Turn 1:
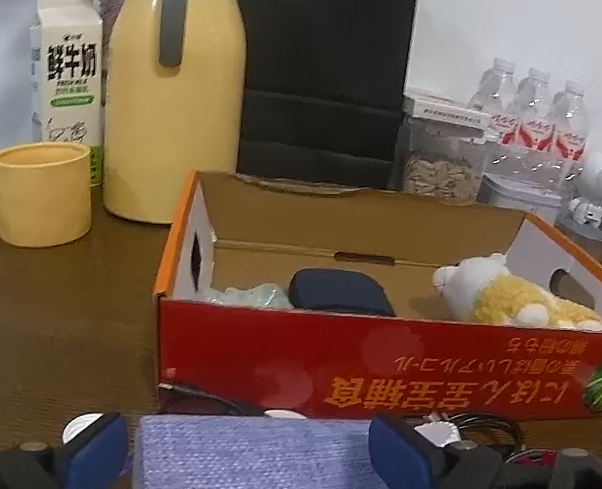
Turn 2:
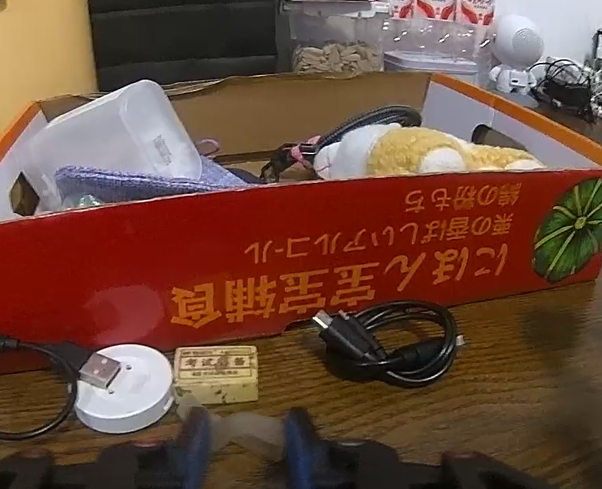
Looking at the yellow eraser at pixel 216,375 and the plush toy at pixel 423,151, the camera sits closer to the yellow eraser.
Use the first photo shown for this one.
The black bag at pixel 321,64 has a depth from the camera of 579 mm.
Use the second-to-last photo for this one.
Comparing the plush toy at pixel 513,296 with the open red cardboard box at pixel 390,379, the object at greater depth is the plush toy.
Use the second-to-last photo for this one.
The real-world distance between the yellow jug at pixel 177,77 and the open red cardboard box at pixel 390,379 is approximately 324 mm.
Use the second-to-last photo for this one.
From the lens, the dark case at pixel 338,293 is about 349 mm away.
